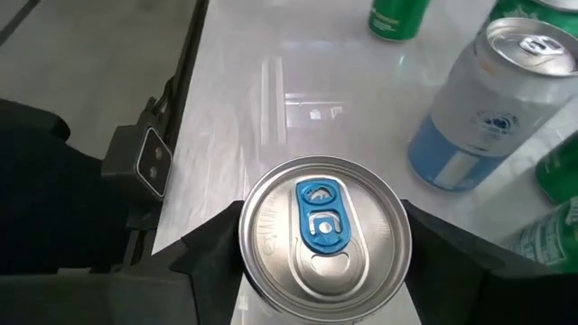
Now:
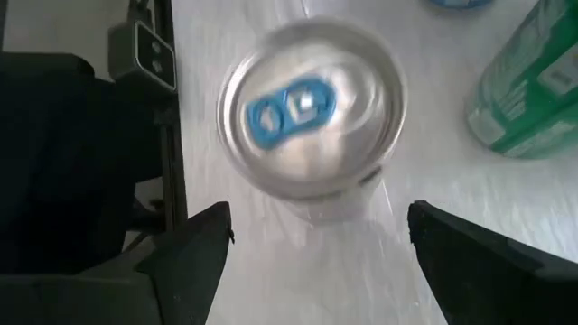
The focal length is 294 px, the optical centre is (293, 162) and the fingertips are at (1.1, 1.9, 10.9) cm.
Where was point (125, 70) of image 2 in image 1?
[120, 171]
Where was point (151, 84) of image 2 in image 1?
[141, 189]
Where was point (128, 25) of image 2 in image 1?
[139, 129]
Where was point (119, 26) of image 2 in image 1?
[128, 126]
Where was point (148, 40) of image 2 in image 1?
[154, 145]
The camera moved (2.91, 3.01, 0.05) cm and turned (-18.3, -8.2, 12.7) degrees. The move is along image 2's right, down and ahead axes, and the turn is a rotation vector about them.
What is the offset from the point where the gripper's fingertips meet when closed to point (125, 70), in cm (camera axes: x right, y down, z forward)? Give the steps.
Match in image 1: (120, 171)
Lens distortion: small
Without the rotation = (120, 171) rotated by (18.3, 8.2, -12.7) degrees = (165, 110)
Disparity in x = 165 - 125 = 40 px
Pixels from centre = 165 - 293 = -128 px
Depth = (focal length * move right - pixels from centre * move ahead) / disparity = (294 * 2.91 - (-128) * 0.05) / 40 = (855.54 - (-6.4)) / 40 = 861.94 / 40 = 21.5 cm
Right of the camera: about -12.4 cm
Down from the camera: about -6.8 cm
From the fingertips = (right, down, depth) - fingertips = (-12.4, -6.8, 21.5) - (1.1, 1.9, 10.9) = (-13.5, -8.7, 10.6) cm
Between the fingers? no
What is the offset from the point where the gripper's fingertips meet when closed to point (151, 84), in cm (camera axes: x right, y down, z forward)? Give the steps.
Match in image 1: (141, 189)
Lens distortion: small
Without the rotation = (141, 189) rotated by (18.3, 8.2, -12.7) degrees = (189, 123)
Disparity in y = 123 - 84 = 39 px
Pixels from centre = 123 - 162 = -39 px
Depth = (focal length * move down - pixels from centre * move ahead) / disparity = (294 * 3.01 - (-39) * 0.05) / 39 = (884.94 - (-1.95)) / 39 = 886.89 / 39 = 22.7 cm
Right of the camera: about -11.1 cm
Down from the camera: about -6.1 cm
From the fingertips = (right, down, depth) - fingertips = (-11.1, -6.1, 22.7) - (1.1, 1.9, 10.9) = (-12.2, -8.0, 11.8) cm
Between the fingers? no
